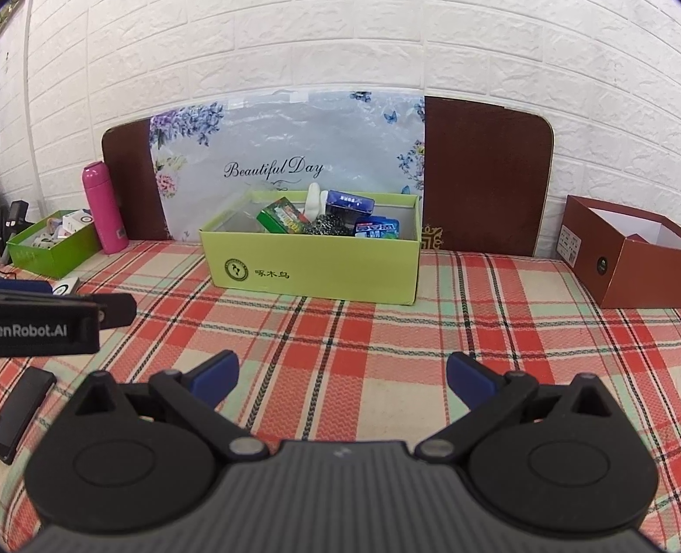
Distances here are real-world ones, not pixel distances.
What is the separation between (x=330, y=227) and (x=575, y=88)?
46.5cm

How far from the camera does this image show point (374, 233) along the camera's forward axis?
374mm

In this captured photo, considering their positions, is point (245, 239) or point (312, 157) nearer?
point (245, 239)

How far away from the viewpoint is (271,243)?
0.377 metres

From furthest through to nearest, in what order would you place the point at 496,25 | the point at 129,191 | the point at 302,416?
the point at 129,191, the point at 496,25, the point at 302,416

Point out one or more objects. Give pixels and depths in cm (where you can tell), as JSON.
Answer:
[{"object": "steel scouring ball", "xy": [329, 222], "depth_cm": 40.6}, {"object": "green packet", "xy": [281, 216], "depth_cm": 42.3}, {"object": "open brown box", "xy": [623, 252]}, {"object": "blue gum pack", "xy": [378, 229], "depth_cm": 37.8}, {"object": "dark blue carton", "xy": [349, 200], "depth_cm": 37.2}]

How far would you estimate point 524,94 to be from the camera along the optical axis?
38.7cm

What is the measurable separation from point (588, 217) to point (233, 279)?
527mm

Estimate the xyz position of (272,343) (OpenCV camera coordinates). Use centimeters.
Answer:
(-7.4, 7.2, 34.3)

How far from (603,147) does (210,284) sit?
687 mm

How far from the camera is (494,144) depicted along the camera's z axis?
421 millimetres

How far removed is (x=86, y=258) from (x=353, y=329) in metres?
0.595

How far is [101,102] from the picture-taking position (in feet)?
1.581

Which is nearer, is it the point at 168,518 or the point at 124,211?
the point at 168,518

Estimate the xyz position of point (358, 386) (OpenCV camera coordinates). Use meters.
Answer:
(0.017, 0.103, 0.293)

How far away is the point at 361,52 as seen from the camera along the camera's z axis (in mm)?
403

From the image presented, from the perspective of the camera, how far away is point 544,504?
0.035 m

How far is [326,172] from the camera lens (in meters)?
0.486
